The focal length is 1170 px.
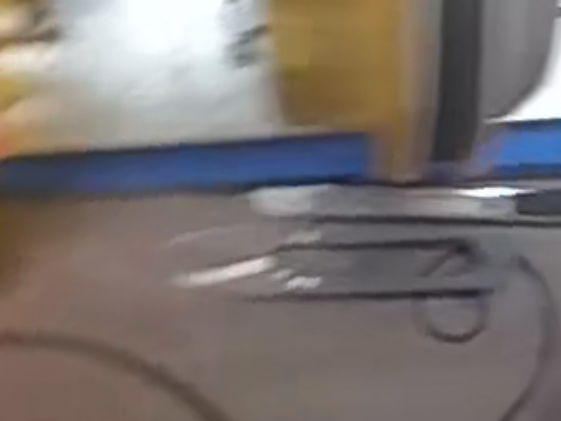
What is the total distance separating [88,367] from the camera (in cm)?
37.2

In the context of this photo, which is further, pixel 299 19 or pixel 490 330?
pixel 490 330

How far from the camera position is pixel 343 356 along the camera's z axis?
0.368 metres

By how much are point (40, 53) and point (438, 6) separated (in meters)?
0.207

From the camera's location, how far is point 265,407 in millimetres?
367

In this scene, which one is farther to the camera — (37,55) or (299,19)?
(37,55)

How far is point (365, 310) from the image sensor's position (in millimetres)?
368

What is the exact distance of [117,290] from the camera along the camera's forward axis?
1.222 feet

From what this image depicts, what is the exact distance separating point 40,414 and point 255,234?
0.090 metres

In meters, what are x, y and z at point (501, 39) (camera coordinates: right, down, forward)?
(0.035, -0.027, 0.186)

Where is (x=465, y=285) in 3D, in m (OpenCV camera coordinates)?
(0.058, 0.023, 0.369)

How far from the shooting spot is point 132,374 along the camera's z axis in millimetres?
371

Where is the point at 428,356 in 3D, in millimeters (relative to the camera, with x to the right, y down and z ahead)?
(46, 45, 370)

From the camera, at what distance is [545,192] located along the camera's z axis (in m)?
0.369

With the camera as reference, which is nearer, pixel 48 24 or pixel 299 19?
pixel 299 19

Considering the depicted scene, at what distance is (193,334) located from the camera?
0.369 metres

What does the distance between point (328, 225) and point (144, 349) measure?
70 mm

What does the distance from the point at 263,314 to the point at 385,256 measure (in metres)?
0.042

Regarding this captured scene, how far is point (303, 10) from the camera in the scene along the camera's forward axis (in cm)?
19.3
